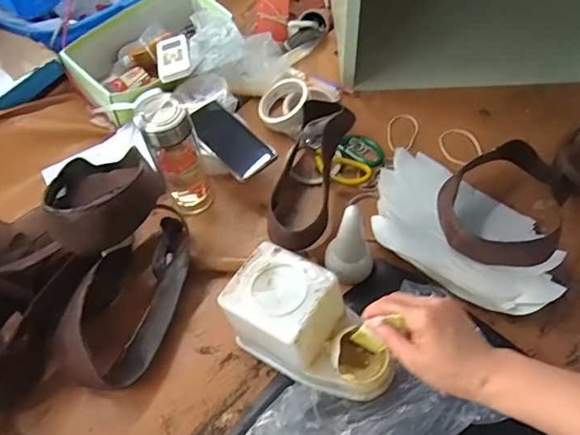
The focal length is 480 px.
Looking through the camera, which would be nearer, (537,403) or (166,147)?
(537,403)

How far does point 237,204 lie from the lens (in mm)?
777

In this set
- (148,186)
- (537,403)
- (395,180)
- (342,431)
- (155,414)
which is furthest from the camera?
(395,180)

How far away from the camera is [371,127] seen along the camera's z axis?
85.4 cm

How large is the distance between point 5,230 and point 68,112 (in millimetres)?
319

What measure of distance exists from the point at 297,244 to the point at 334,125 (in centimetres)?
21.9

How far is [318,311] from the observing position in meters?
0.54

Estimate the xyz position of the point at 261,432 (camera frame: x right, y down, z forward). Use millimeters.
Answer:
(-32, 250, 563)

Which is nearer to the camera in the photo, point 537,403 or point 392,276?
point 537,403

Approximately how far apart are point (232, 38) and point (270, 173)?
0.23 meters

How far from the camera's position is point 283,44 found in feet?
3.13

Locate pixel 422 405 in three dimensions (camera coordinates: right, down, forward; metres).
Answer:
(0.155, 0.219, 0.558)

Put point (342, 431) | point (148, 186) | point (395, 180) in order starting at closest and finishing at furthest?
point (342, 431) < point (148, 186) < point (395, 180)

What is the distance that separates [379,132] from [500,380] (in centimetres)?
52.3

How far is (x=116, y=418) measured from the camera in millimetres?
604

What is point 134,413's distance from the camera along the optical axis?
60.8 centimetres

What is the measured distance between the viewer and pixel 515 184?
2.492ft

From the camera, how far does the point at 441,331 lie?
0.44m

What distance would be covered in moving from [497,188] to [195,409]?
56.2 cm

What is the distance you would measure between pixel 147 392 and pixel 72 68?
22.50 inches

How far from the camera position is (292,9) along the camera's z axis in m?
1.04

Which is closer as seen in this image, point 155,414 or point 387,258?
point 155,414

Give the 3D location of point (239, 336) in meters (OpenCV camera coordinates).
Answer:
(-0.066, 0.158, 0.638)
